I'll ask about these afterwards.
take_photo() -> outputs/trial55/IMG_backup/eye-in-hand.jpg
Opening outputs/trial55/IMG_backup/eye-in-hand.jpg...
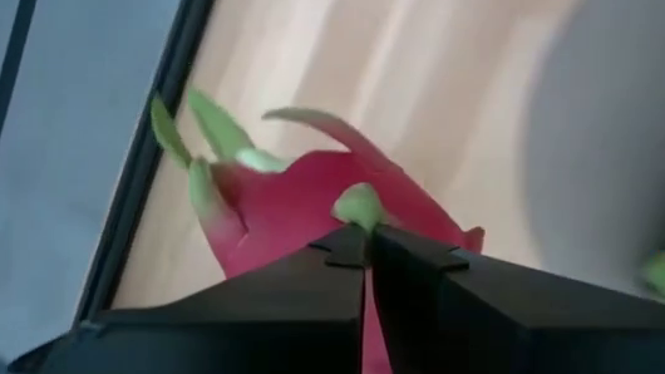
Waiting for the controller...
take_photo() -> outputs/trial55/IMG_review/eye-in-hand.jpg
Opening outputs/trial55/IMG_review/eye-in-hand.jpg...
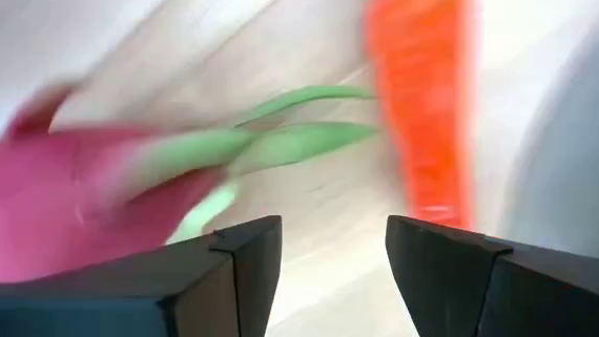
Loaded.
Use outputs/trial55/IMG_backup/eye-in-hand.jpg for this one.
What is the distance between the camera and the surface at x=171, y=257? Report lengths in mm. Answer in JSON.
{"value_mm": 374}
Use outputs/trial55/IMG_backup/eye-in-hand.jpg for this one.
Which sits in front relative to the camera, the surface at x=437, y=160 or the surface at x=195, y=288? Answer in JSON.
{"value": "surface at x=437, y=160"}
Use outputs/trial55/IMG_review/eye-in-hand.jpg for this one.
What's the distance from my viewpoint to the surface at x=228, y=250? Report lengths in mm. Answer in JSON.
{"value_mm": 61}
